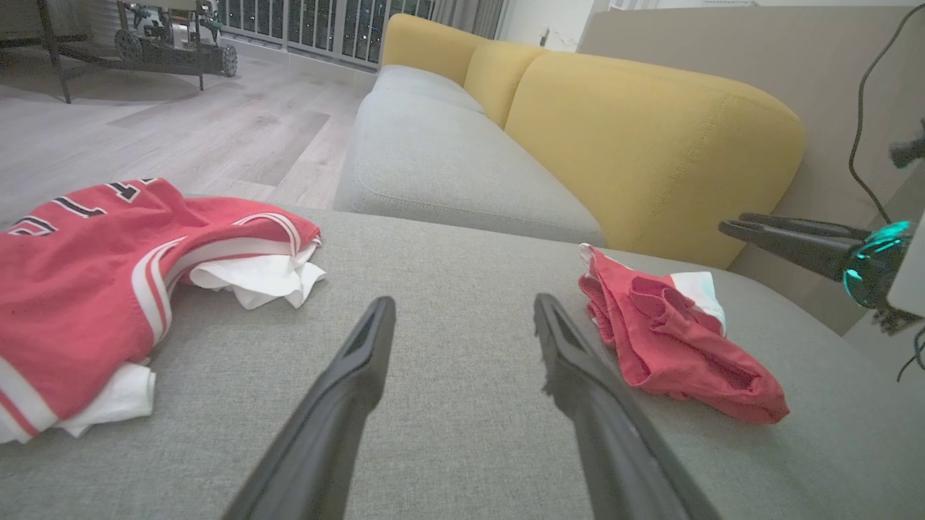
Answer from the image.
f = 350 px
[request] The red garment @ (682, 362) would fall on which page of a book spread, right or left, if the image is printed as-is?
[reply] Right
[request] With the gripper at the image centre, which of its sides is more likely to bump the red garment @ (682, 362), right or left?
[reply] Right
